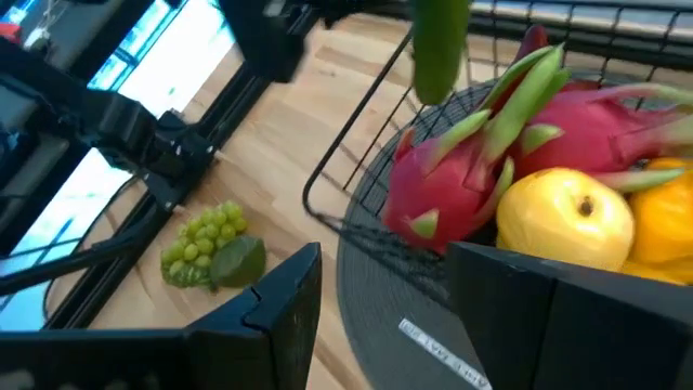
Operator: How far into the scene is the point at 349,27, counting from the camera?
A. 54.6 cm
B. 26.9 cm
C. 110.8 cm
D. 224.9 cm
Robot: A
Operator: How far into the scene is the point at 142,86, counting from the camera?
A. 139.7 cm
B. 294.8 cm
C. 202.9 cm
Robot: B
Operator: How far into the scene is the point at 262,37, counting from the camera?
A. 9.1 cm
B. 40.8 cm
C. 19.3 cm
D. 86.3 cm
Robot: C
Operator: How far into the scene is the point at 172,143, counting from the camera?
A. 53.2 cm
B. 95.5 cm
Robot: A
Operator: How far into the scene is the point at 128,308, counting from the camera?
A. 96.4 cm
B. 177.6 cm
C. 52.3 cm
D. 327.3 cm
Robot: C
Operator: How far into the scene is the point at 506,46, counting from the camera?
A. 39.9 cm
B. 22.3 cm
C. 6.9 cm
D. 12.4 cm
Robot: A
